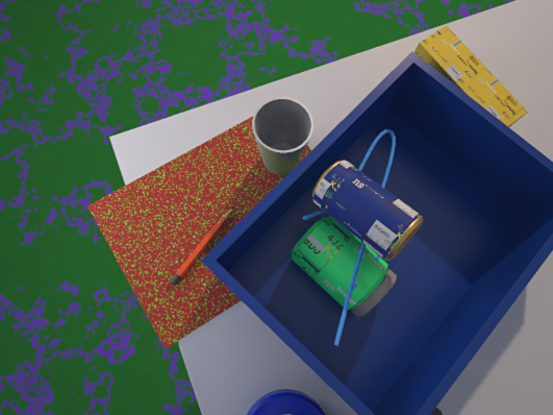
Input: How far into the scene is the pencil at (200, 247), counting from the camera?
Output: about 57 cm
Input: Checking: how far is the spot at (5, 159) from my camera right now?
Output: about 135 cm
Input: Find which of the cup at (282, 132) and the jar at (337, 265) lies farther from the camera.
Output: the cup
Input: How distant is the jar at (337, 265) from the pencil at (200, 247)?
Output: about 20 cm
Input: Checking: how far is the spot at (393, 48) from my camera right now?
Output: about 69 cm
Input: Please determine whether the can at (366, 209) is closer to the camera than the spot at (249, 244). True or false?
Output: true
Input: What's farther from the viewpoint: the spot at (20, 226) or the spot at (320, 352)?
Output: the spot at (20, 226)
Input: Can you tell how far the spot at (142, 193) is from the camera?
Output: about 60 cm
